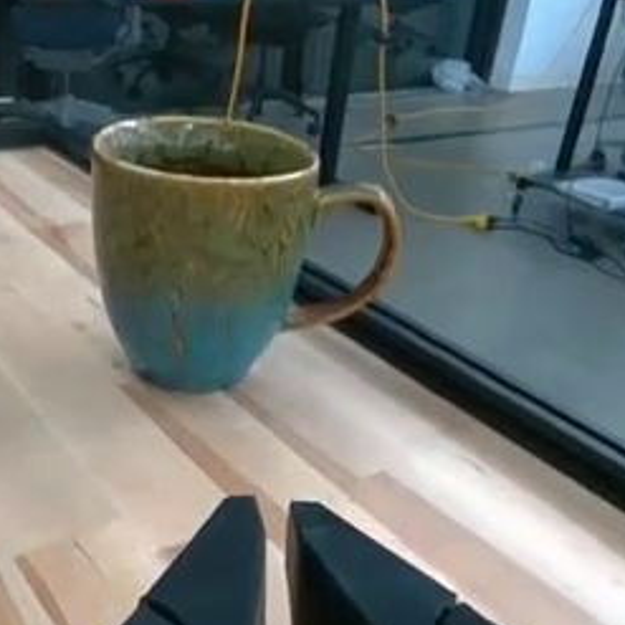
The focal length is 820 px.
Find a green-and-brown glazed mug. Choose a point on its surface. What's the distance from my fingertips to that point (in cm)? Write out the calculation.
Where the fingertips would meet: pixel (287, 530), depth: about 10.9 cm
Green-and-brown glazed mug: pixel (211, 201), depth: about 33.6 cm
Forward = object depth - fingertip depth = 33.6 - 10.9 = 22.7 cm
Right of the fingertips: about -0.9 cm
Down from the fingertips: about -9.6 cm
Total distance = sqrt(forward^2 + right^2 + down^2) = sqrt(22.7^2 + (-0.9)^2 + (-9.6)^2) = 24.7 cm
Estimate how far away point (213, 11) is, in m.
2.710
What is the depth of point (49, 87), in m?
3.135
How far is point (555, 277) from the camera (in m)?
2.851
